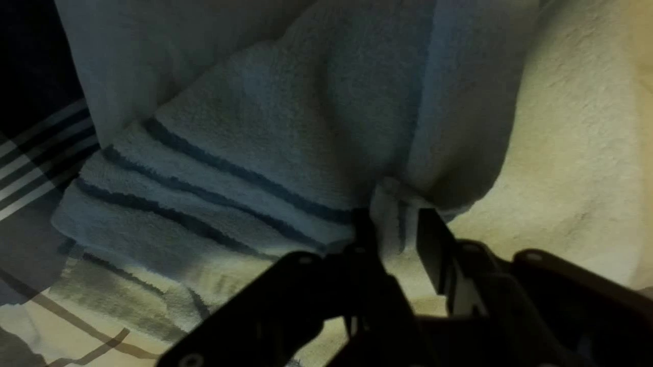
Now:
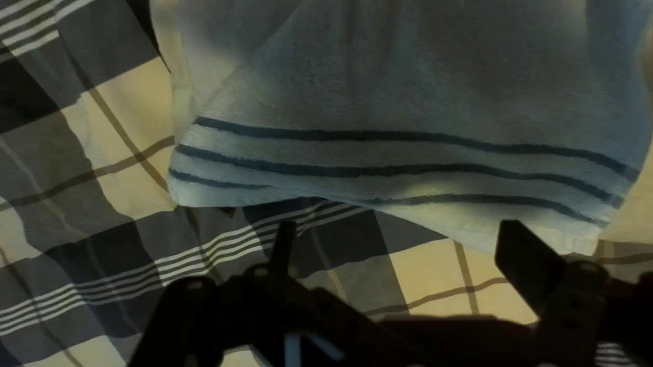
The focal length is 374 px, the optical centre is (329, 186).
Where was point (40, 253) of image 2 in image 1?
out of view
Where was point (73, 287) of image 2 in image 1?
out of view
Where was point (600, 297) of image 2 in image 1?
on the gripper
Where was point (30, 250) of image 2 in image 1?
out of view
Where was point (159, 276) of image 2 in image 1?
out of view
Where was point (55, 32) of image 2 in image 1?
out of view
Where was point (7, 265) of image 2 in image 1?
out of view
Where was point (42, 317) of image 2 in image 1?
out of view
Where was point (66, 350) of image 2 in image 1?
out of view
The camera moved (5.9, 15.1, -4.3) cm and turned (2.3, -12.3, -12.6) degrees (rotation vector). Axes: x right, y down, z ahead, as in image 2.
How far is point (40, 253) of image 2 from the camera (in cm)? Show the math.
Same point in image 1: out of view, so can't triangulate
Depth by eye ≈ 47.0 cm
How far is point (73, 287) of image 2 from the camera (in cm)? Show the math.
Same point in image 1: out of view, so can't triangulate
Depth by eye ≈ 49.0 cm
